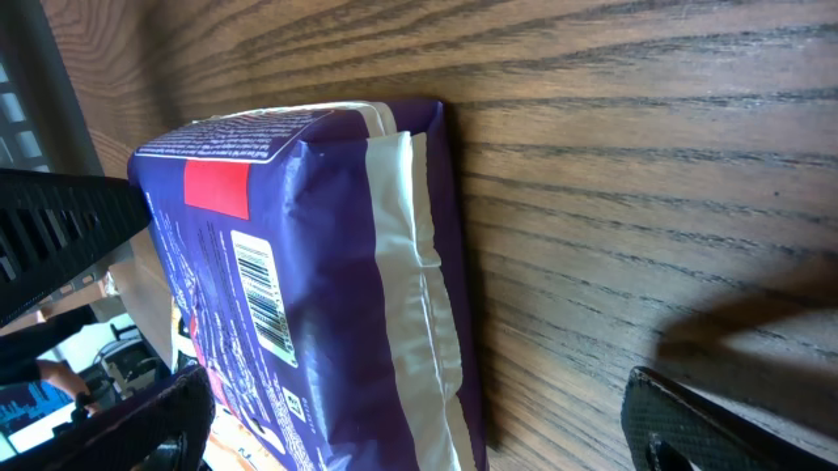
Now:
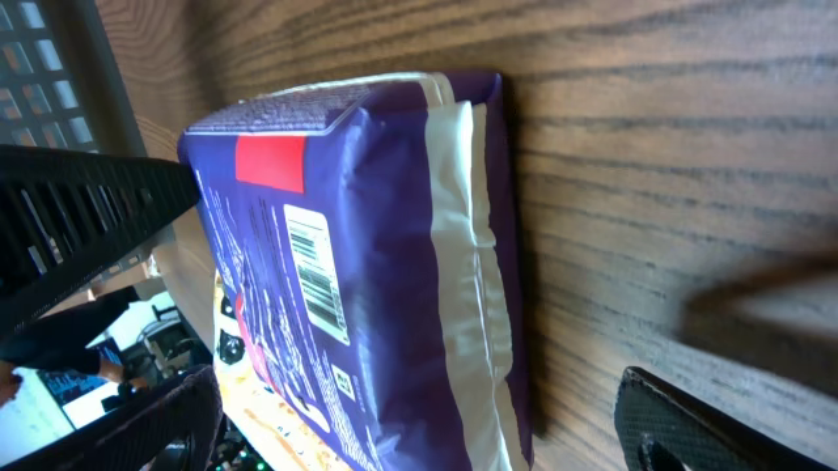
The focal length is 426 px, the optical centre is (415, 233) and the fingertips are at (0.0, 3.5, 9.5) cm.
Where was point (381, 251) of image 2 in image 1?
[325, 277]
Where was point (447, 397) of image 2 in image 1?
[397, 414]
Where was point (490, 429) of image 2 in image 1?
[442, 444]
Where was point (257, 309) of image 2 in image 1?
[209, 332]
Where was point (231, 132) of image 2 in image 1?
[179, 156]
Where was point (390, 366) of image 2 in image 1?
[338, 387]
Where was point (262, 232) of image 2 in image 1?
[211, 256]
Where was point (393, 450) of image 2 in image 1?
[344, 470]
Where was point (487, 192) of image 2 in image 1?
[431, 215]
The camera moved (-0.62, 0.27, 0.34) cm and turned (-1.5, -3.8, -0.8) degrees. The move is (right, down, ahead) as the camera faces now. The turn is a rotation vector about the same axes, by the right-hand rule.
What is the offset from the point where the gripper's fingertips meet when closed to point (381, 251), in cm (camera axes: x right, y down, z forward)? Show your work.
Match in image 1: (325, 277)
Lens distortion: small
Corrected for the turn = (325, 277) rotated by (1.5, 3.8, 0.8) degrees = (354, 264)
Parallax in x = 354 - 381 = -27 px
Pixels from centre = 354 - 415 = -61 px
Depth = (focal length * move right - pixels from centre * move ahead) / parallax = (426 * (-0.62) - (-61) * 0.34) / (-27) = (-264.12 - (-20.74)) / (-27) = -243.38 / (-27) = 9.0 cm
Right of the camera = (x - centre x) * depth / focal length = (381 - 415) * 9.0 / 426 = -0.7 cm
Down from the camera = (y - centre y) * depth / focal length = (251 - 233) * 9.0 / 426 = 0.4 cm
Offset = (right, down, depth) - fingertips = (-0.7, 0.4, 9.0) - (0.0, 3.5, 9.5) = (-0.7, -3.1, -0.5) cm
Between the fingers? no
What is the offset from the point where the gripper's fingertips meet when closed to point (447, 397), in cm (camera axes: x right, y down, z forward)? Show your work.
Match in image 1: (397, 414)
Lens distortion: small
Corrected for the turn = (397, 414) rotated by (1.5, 3.8, 0.8) degrees = (423, 401)
Parallax in x = 423 - 447 = -24 px
Pixels from centre = 423 - 415 = 8 px
Depth = (focal length * move right - pixels from centre * move ahead) / parallax = (426 * (-0.62) - 8 * 0.34) / (-24) = (-264.12 - 2.72) / (-24) = -266.84 / (-24) = 11.1 cm
Right of the camera = (x - centre x) * depth / focal length = (447 - 415) * 11.1 / 426 = 0.8 cm
Down from the camera = (y - centre y) * depth / focal length = (397 - 233) * 11.1 / 426 = 4.3 cm
Offset = (right, down, depth) - fingertips = (0.8, 4.3, 11.1) - (0.0, 3.5, 9.5) = (0.8, 0.8, 1.6) cm
Between the fingers? maybe
